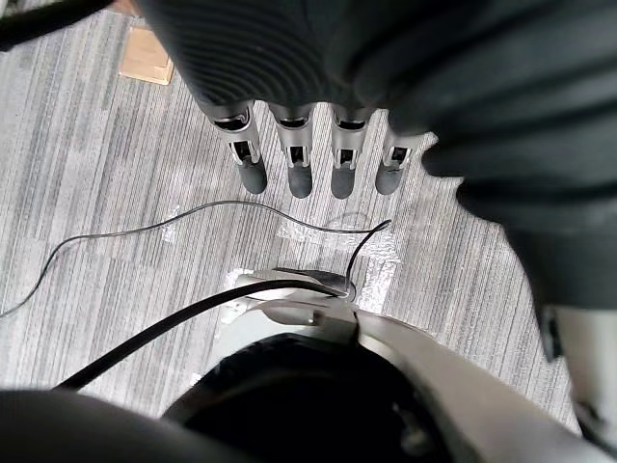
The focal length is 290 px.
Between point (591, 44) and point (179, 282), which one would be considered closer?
point (591, 44)

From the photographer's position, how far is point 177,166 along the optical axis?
2.152ft

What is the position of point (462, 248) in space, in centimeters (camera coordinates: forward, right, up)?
(61.3, 30.5, -1.5)

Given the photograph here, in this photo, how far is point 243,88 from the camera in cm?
8.5

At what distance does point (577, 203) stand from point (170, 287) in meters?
0.73

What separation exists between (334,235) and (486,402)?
0.56 metres

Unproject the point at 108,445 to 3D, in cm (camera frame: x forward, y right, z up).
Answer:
(7.3, -5.3, -5.2)

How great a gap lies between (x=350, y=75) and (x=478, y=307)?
66.8 centimetres

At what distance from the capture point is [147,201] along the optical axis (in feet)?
2.18

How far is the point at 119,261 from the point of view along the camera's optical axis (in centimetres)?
67.6

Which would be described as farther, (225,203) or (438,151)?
(225,203)

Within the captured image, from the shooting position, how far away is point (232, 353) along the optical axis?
12.4 cm

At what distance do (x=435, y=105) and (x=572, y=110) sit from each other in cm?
2.0

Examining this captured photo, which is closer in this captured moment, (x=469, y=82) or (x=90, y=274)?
(x=469, y=82)

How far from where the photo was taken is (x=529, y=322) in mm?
611

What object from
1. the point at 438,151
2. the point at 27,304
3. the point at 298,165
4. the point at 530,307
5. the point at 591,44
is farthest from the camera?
the point at 27,304

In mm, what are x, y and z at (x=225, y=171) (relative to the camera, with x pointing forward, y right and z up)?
(646, -207, 156)

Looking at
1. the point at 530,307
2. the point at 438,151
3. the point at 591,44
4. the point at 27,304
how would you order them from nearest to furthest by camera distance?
the point at 591,44
the point at 438,151
the point at 530,307
the point at 27,304

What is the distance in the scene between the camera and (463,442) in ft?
0.22

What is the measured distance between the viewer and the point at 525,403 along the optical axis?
8.5 centimetres

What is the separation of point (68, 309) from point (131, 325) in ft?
0.54

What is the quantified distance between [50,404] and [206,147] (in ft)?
2.12

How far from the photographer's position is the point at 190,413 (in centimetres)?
9.6
